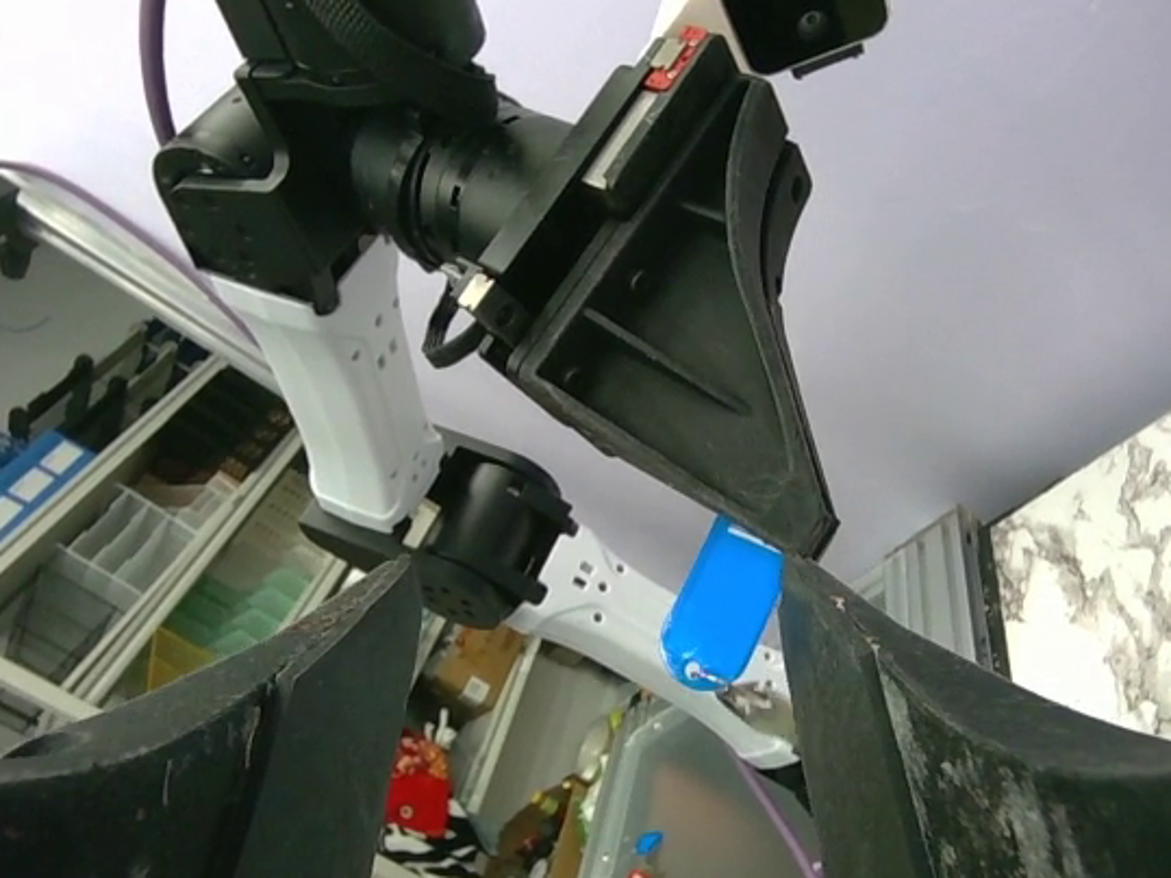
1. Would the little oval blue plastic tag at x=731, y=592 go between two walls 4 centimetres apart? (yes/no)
Yes
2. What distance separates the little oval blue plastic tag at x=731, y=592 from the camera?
The little oval blue plastic tag at x=731, y=592 sits about 19.5 centimetres away.
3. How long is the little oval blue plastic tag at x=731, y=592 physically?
Roughly 3.7 centimetres.
